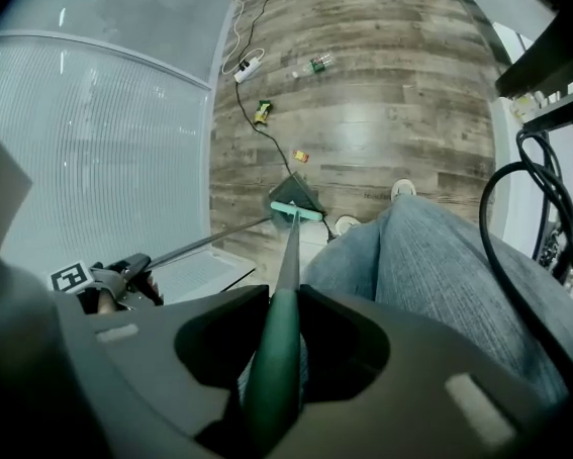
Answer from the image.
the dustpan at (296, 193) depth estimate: 83.8 centimeters
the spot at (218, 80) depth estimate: 90.3 centimeters
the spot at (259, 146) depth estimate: 88.1 centimeters
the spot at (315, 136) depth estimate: 72.1 centimeters
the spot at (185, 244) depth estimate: 110.8 centimeters
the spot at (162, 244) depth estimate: 93.1 centimeters
